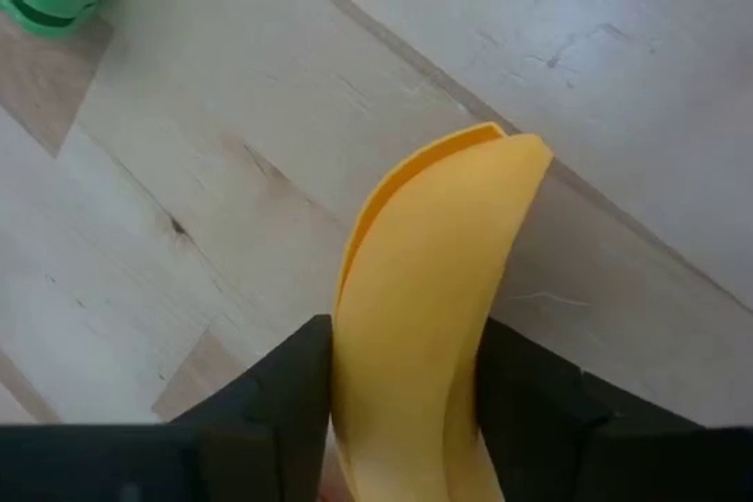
Q: Does pointing the jaws straight at the yellow banana at (426, 280) require an upward or a downward shift in the gripper camera image?
A: up
Q: What side-to-side motion aligns the claw with the yellow banana at (426, 280)? Give it in centimetres. Use signs: + is right.
A: 0.2
